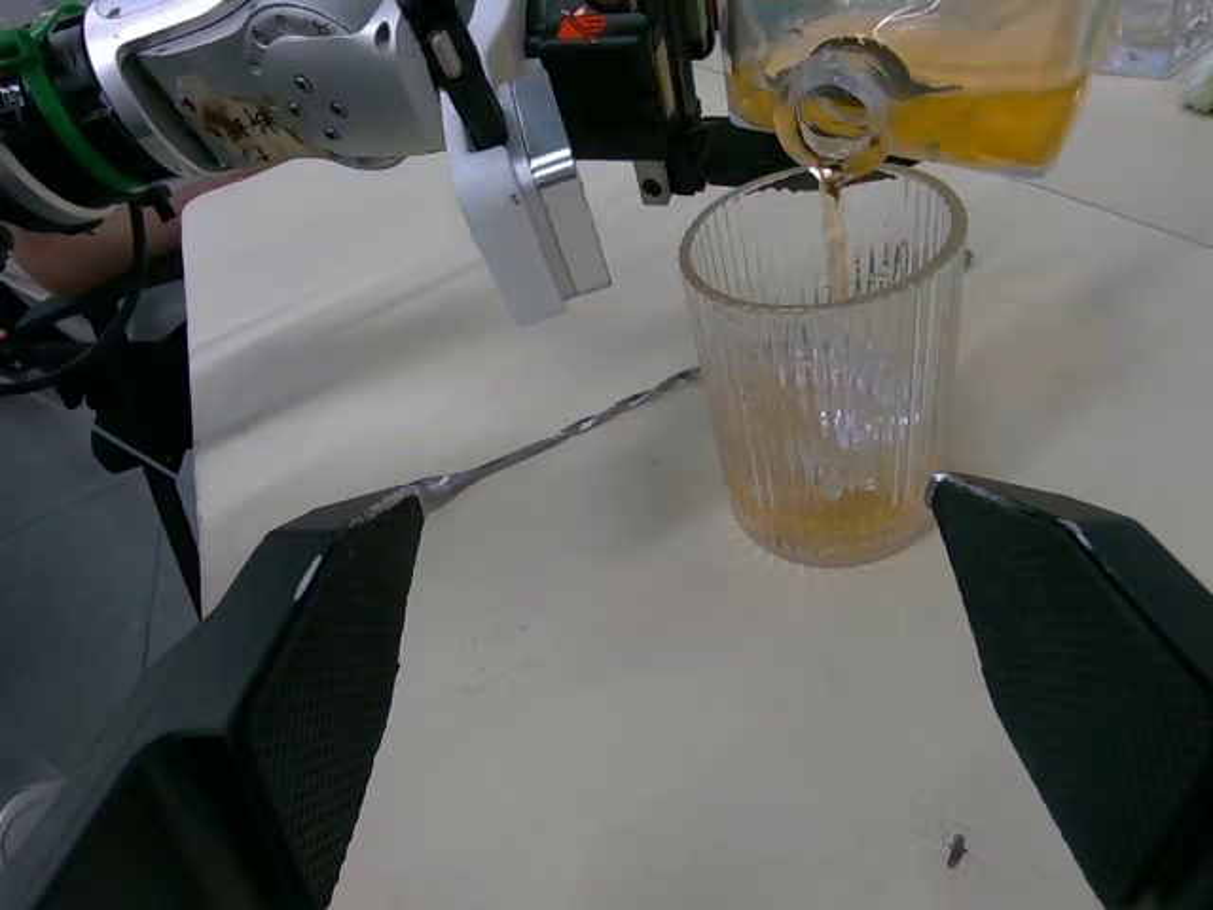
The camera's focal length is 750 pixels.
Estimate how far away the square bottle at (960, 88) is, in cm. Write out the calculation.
Real span ≈ 8.5 cm
Edge pixels: (728, 88), (1086, 88)
Span in the image = 1086 - 728 = 358 px
Depth = focal length × real span / span in the image = 750 × 8.5 / 358 = 17.8 cm
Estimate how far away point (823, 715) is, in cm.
19.1
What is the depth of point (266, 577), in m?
0.070
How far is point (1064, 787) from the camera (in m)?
0.076
